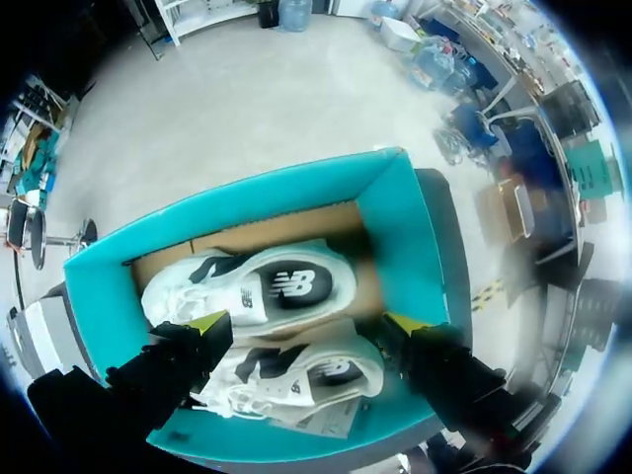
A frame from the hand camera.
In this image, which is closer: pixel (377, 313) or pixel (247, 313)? pixel (247, 313)
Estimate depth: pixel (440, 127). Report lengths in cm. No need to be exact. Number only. 118
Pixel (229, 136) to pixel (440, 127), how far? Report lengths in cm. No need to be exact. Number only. 149
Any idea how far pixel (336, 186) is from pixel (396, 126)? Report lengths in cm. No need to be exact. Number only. 129
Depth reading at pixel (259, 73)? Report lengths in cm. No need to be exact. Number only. 111
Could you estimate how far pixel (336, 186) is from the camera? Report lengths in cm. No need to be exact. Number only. 21
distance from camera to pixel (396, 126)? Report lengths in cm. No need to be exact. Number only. 115
